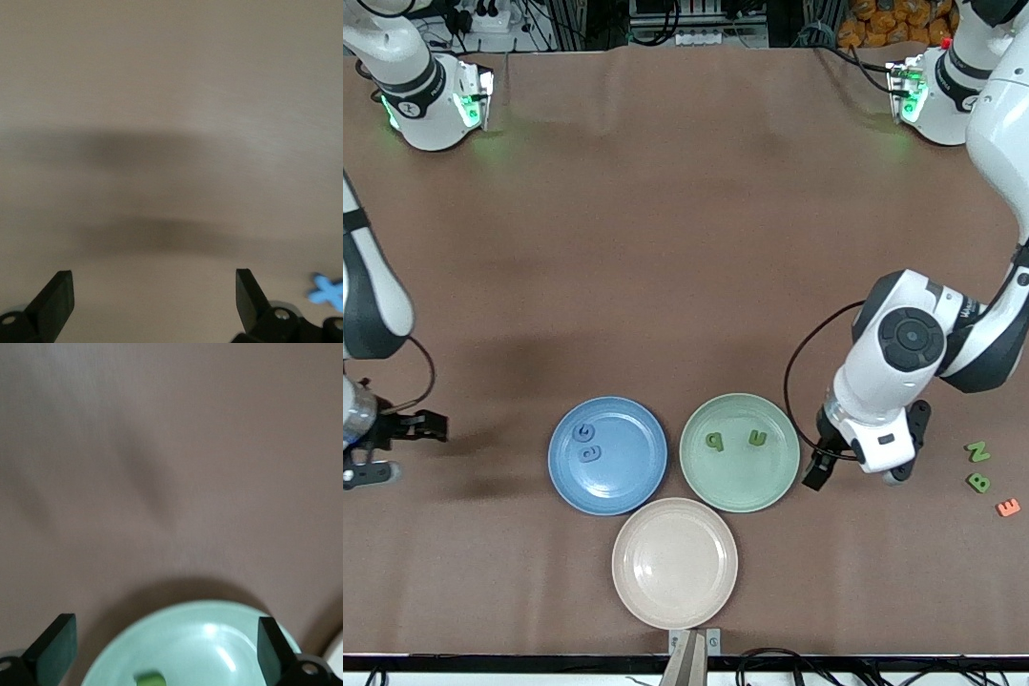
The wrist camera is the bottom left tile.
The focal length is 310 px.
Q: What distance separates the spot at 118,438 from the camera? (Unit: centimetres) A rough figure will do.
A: 23 cm
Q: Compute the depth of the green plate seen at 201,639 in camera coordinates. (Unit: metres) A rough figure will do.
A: 0.26 m
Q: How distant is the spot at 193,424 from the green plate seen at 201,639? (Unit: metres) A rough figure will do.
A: 0.18 m
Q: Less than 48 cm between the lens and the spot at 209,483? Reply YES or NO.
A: YES
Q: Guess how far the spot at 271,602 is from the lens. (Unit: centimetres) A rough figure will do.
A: 28 cm
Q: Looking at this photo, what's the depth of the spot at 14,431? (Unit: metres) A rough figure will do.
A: 0.22 m
